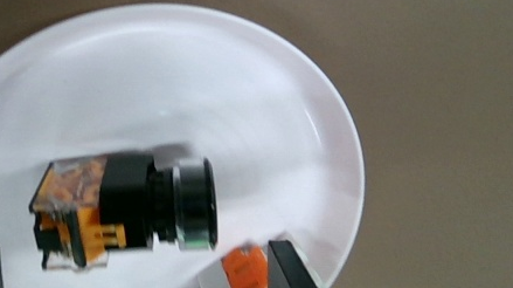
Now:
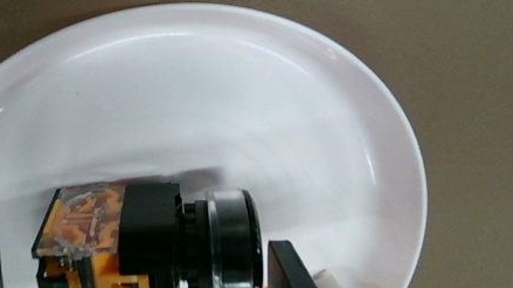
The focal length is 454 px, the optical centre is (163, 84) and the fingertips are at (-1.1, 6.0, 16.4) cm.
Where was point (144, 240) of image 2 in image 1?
[120, 198]
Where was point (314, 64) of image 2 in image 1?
[263, 53]
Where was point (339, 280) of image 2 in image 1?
[298, 240]
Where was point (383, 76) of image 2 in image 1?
[324, 63]
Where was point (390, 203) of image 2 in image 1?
[335, 172]
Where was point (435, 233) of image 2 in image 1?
[373, 198]
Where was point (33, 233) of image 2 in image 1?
[30, 194]
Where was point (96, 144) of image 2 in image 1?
[82, 123]
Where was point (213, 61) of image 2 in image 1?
[178, 52]
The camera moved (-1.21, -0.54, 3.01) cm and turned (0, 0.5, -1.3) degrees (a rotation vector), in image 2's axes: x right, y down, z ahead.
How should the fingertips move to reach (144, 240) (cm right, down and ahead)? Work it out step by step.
Match in image 1: (120, 198)
Lens distortion: small
Corrected for the turn = (120, 198) rotated by (0, -0.5, 1.3) degrees = (113, 197)
Parallax in y = 197 - 240 = -43 px
Pixels from centre = 197 - 84 = 113 px
Depth = (focal length * move down - pixels from centre * move ahead) / parallax = (454 * (-0.54) - 113 * 3.01) / (-43) = (-245.16 - 340.13) / (-43) = -585.29 / (-43) = 13.6 cm
Right of the camera = (x - centre x) * depth / focal length = (144 - 163) * 13.6 / 454 = -0.6 cm
Down from the camera = (y - centre y) * depth / focal length = (240 - 84) * 13.6 / 454 = 4.7 cm
Offset = (right, down, depth) - fingertips = (-0.6, 4.7, 13.6) - (-1.1, 6.0, 16.4) = (0.5, -1.3, -2.8) cm
Between the fingers? maybe
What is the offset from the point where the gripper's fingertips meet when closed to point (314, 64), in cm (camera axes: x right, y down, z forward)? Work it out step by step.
Match in image 1: (263, 53)
Lens distortion: small
Corrected for the turn = (263, 53) rotated by (0, -0.5, 1.3) degrees = (260, 55)
Parallax in x = 260 - 314 = -54 px
Pixels from centre = 260 - 163 = 97 px
Depth = (focal length * move right - pixels from centre * move ahead) / parallax = (454 * (-1.21) - 97 * 3.01) / (-54) = (-549.34 - 291.97) / (-54) = -841.31 / (-54) = 15.6 cm
Right of the camera = (x - centre x) * depth / focal length = (314 - 163) * 15.6 / 454 = 5.2 cm
Down from the camera = (y - centre y) * depth / focal length = (64 - 84) * 15.6 / 454 = -0.7 cm
Offset = (right, down, depth) - fingertips = (5.2, -0.7, 15.6) - (-1.1, 6.0, 16.4) = (6.3, -6.7, -0.8) cm
Between the fingers? no
